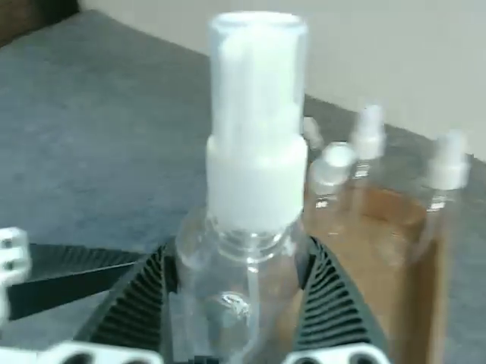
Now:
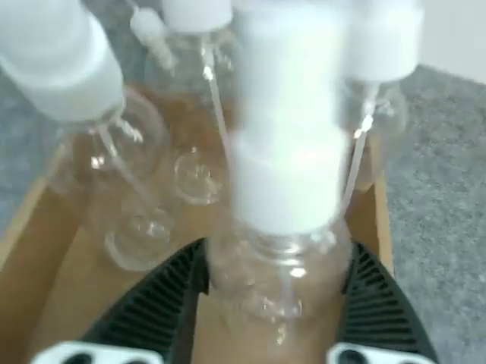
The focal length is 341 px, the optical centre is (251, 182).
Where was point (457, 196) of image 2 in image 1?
out of view
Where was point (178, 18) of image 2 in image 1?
[357, 152]
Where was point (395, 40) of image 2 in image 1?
[451, 173]
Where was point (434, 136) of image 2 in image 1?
out of view
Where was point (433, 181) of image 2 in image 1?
out of view
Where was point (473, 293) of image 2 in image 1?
out of view
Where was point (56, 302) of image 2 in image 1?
hidden
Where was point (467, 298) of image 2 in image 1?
out of view
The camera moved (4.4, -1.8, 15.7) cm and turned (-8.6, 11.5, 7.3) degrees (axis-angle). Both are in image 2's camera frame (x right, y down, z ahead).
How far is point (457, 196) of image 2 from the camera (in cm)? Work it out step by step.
Same point in image 1: out of view, so can't triangulate
Depth by eye ~ 21.8 cm
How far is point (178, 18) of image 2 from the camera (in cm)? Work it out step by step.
Same point in image 1: (357, 152)
Lens distortion: small
Corrected for the turn = (357, 152) rotated by (8.6, -11.5, -7.3) degrees = (280, 93)
Parallax in x = 280 - 178 = 102 px
Pixels from centre = 280 - 251 = 29 px
Depth = (focal length * move right - pixels from centre * move ahead) / parallax = (341 * 4.4 - 29 * 15.7) / 102 = (1500.4 - 455.3) / 102 = 1045.1 / 102 = 10.2 cm
